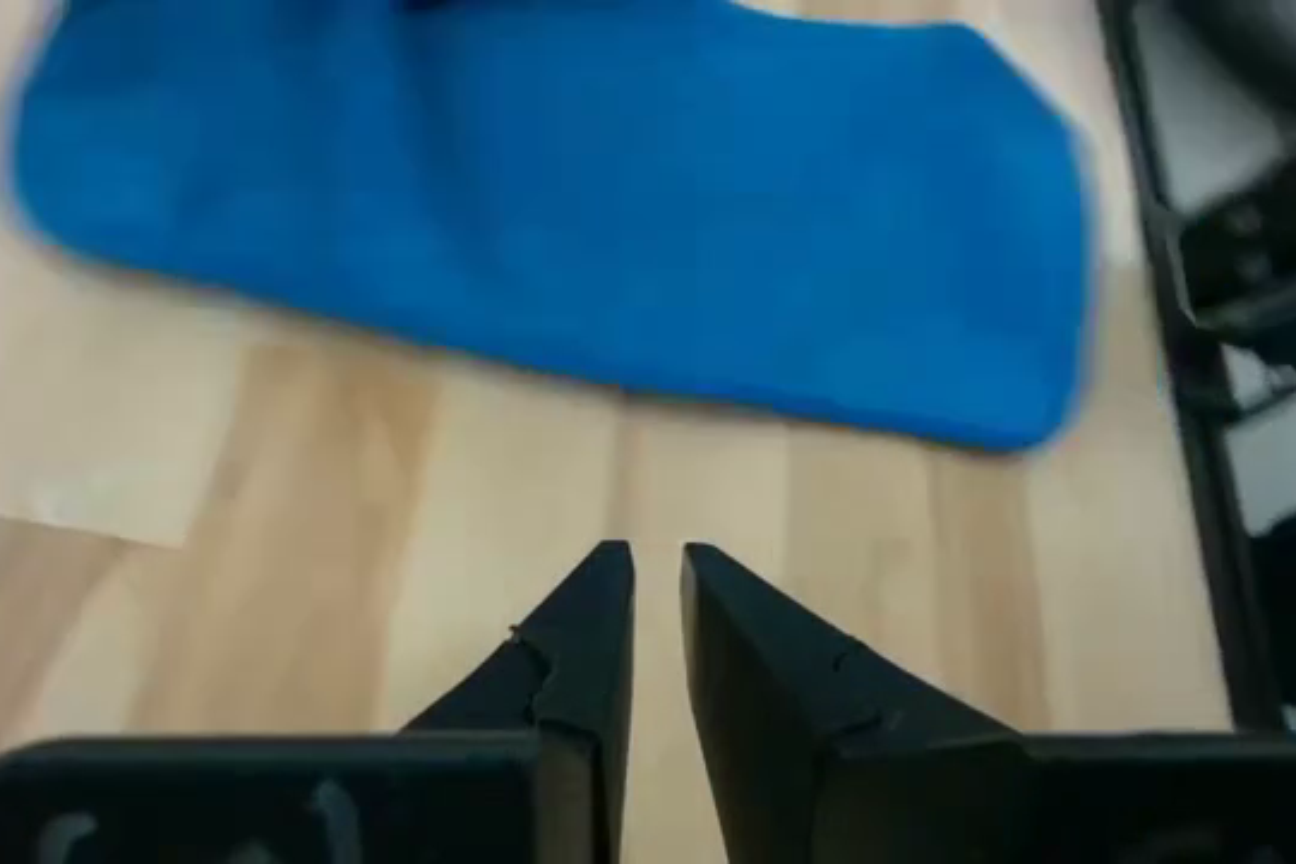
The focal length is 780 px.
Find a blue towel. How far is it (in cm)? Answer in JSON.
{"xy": [706, 200], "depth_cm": 22.2}
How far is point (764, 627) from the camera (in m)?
0.077
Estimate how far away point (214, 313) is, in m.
0.172
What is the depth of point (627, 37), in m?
0.231
